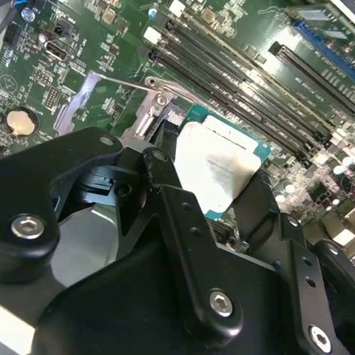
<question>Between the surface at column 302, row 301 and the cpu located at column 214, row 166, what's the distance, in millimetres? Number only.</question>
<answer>80</answer>
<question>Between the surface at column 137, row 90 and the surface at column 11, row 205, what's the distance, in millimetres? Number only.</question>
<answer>163</answer>
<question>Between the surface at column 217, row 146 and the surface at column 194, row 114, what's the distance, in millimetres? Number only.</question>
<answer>19</answer>
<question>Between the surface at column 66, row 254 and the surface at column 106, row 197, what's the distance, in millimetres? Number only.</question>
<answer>128</answer>
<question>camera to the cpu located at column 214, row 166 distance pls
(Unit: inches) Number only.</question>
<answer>5.7</answer>
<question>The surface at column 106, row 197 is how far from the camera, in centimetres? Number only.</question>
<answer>10.7</answer>
